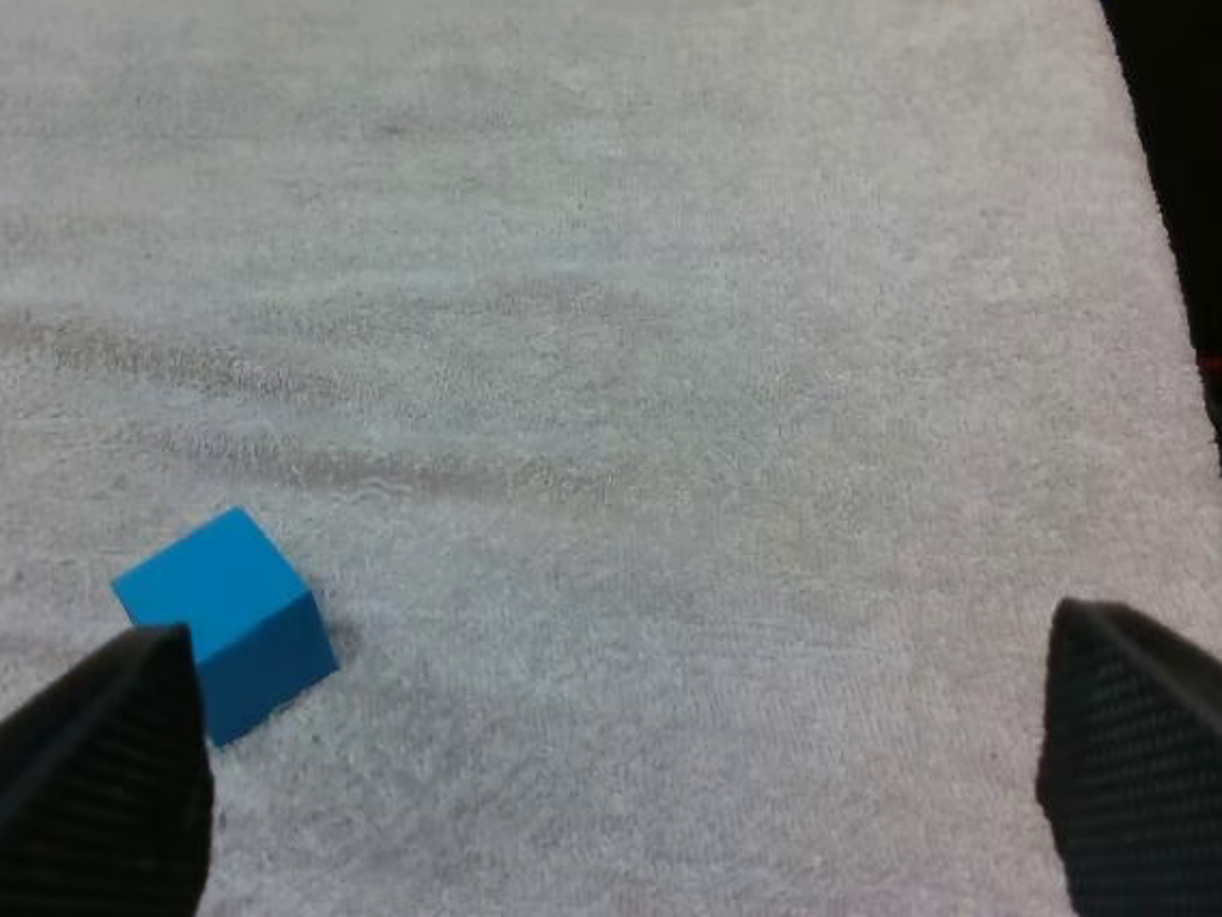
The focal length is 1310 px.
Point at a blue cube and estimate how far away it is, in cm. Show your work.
Pixel: (222, 582)
Endpoints: (178, 542), (285, 701)
Size in the image = sqrt((285 - 178)**2 + (701 - 542)**2) = 192 px
True size ~ 5.0 cm
Distance from the camera = focal length * true size / size in the image = 1310 * 5.0 / 192 = 34.1 cm
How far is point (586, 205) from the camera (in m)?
0.471
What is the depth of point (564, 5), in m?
0.556
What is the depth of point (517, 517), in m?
0.382
